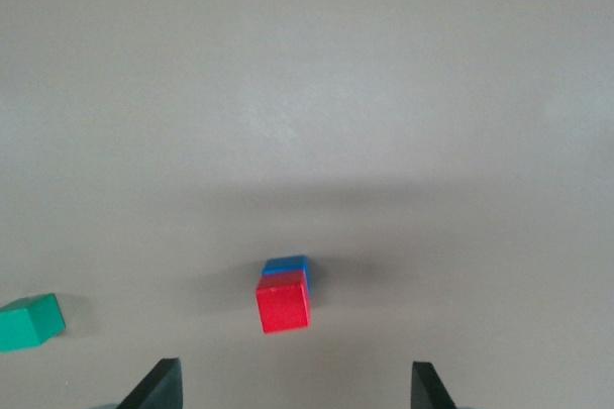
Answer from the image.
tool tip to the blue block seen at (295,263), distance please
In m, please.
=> 0.30 metres
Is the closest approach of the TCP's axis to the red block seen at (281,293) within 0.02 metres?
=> no
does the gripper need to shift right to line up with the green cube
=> no
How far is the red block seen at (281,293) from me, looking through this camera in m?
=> 0.39 metres
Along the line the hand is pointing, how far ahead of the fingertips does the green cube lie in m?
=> 0.28 metres
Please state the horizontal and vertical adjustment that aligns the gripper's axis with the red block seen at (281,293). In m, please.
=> 0.03 metres left, 0.03 metres down
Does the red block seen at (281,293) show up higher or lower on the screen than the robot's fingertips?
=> higher
